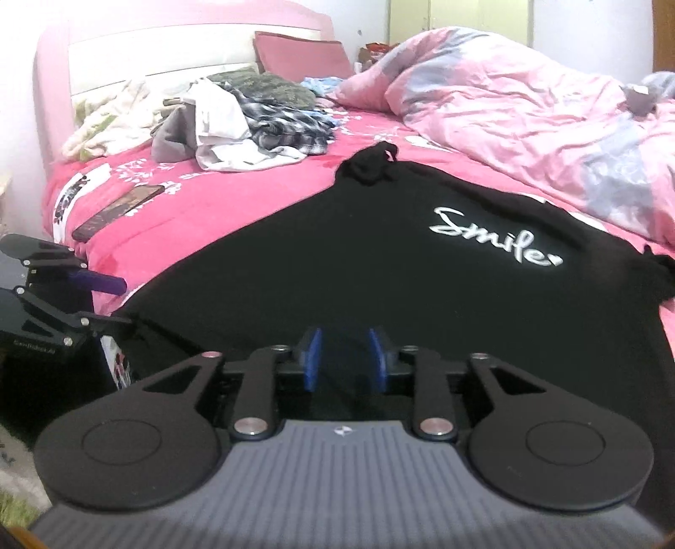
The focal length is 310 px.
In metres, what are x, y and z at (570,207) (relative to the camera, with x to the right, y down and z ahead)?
(0.396, -0.089, 0.440)

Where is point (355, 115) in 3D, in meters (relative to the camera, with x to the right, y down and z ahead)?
(0.044, -0.486, 1.002)

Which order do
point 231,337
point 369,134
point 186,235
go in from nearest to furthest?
point 231,337 < point 186,235 < point 369,134

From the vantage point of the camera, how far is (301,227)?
1.110 ft

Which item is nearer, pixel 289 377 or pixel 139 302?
pixel 289 377

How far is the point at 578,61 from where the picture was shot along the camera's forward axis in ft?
4.681

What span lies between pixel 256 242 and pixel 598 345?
1.084ft

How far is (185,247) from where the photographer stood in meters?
0.304

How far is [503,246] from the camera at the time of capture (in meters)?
0.318

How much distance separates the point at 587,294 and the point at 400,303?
0.199 metres

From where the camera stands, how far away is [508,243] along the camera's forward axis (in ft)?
1.067

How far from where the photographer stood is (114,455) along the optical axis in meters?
0.037

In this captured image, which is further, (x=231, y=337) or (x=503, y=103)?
(x=503, y=103)

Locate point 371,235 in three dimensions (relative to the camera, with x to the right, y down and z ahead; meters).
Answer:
(0.030, -0.024, 0.330)

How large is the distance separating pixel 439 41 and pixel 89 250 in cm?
106.4

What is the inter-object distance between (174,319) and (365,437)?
0.209 m

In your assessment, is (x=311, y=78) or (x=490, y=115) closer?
(x=490, y=115)

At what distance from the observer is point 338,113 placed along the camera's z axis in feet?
3.476

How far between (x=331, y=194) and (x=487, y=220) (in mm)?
210

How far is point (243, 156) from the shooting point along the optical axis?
53.6cm

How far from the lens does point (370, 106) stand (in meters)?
1.099

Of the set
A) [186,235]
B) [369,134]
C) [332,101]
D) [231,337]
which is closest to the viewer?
[231,337]

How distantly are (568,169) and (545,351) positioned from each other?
43.6 cm
